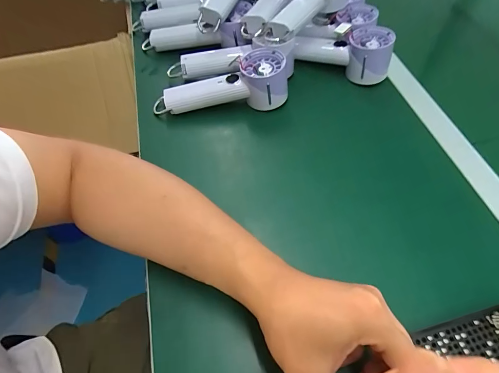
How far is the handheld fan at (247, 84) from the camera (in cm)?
45.3
